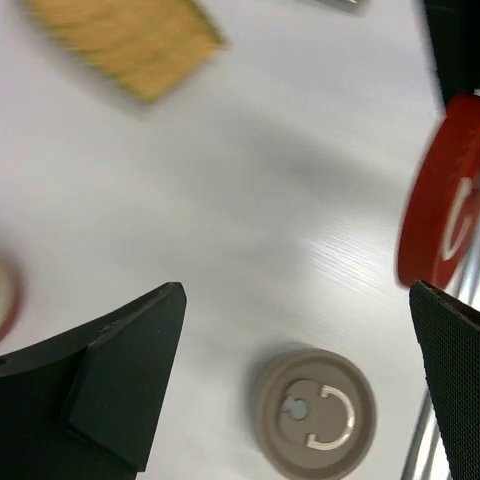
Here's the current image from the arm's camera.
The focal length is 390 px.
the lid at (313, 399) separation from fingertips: 0.243 meters
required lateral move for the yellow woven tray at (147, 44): Left
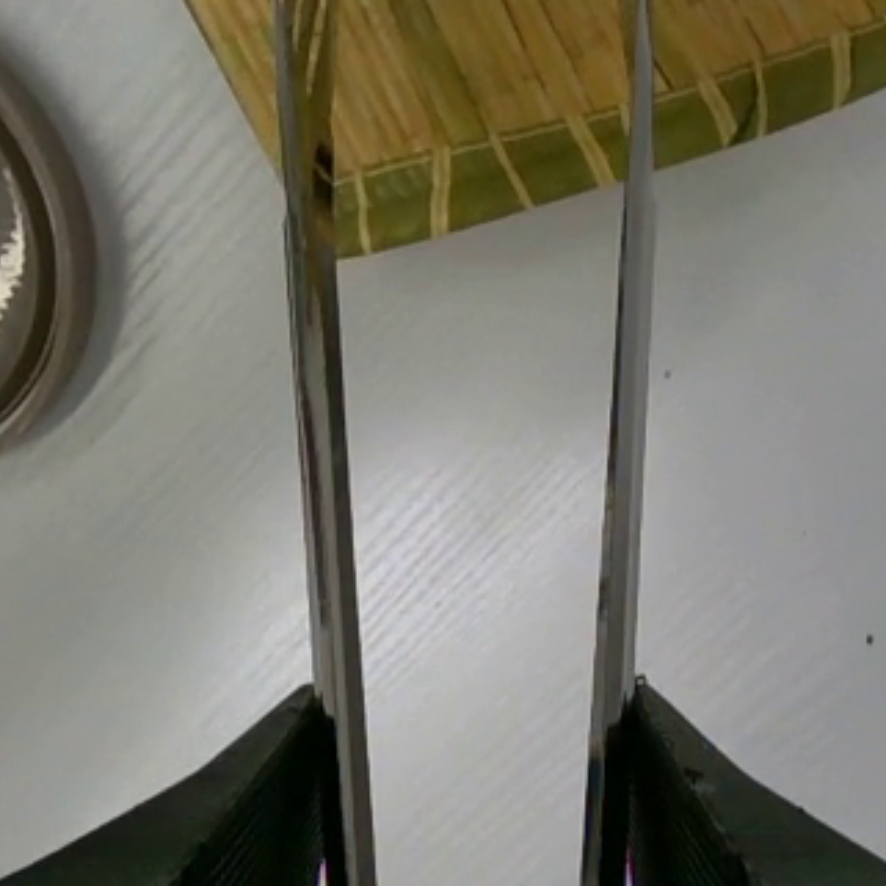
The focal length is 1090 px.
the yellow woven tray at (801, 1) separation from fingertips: 0.165 meters
